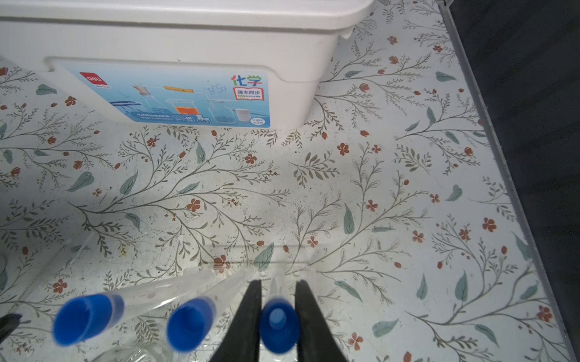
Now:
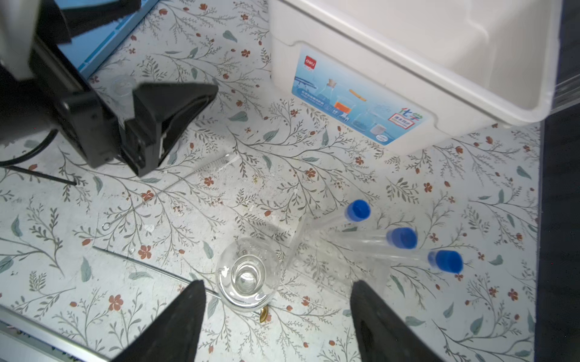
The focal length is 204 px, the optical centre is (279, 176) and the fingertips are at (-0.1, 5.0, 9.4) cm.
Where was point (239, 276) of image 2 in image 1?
out of view
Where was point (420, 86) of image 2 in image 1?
[208, 39]
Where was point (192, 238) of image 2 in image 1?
out of view
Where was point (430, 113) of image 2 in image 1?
[261, 68]
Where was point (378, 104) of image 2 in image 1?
[207, 87]
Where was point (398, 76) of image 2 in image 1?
[175, 40]
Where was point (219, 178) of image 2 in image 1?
[73, 274]
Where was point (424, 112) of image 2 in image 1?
[254, 71]
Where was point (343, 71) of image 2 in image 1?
[129, 69]
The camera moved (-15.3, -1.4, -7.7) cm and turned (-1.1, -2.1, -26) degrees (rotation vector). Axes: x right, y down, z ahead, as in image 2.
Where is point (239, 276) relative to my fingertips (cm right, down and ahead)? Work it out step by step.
In image 1: out of view, so can't triangulate
Depth ≈ 22.0 cm
Right of the camera ≈ -4.3 cm
Down from the camera ≈ 10.2 cm
From the fingertips = (right, down, depth) - fingertips = (-4.3, 10.2, 22.0) - (-0.1, 5.0, 9.4) = (-4.2, 5.2, 12.6) cm
If I closed now, would that point be between the fingertips? no
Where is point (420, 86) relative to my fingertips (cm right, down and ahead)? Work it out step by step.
In image 1: (208, 39)
Lens distortion: small
Without the rotation = (208, 39) rotated by (1.1, 2.1, 26) degrees = (283, 18)
Shift in x = 283 - 420 = -137 px
Pixels from centre = 283 - 279 = 4 px
Depth = (focal length · move right - pixels from centre · move ahead) / shift = (204 · (-15.3) - 4 · (-7.7)) / (-137) = (-3121.2 - (-30.8)) / (-137) = -3090.4 / (-137) = 22.6 cm
Right of the camera ≈ 15.7 cm
Down from the camera ≈ -9.4 cm
From the fingertips = (right, down, depth) - fingertips = (15.7, -9.4, 22.6) - (-0.1, 5.0, 9.4) = (15.8, -14.4, 13.2) cm
If I closed now, would that point be between the fingertips? no
